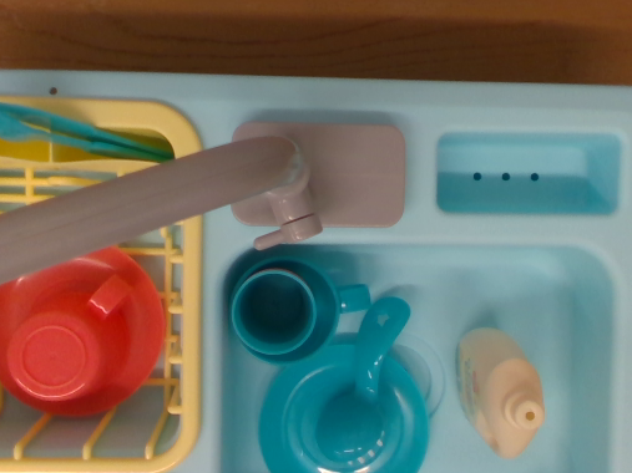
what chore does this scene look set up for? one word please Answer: dishwashing
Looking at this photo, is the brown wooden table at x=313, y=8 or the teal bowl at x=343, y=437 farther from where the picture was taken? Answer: the brown wooden table
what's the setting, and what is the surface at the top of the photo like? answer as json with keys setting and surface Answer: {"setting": "toy kitchen sink", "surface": "brown wood"}
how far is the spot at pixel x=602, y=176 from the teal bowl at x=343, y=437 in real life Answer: ~19.6 cm
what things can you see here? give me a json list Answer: ["toy sink", "grey faucet", "yellow dish rack", "red cup", "red dish", "teal cup", "teal dish", "teal utensil", "white bottle", "teal utensils in the rack"]
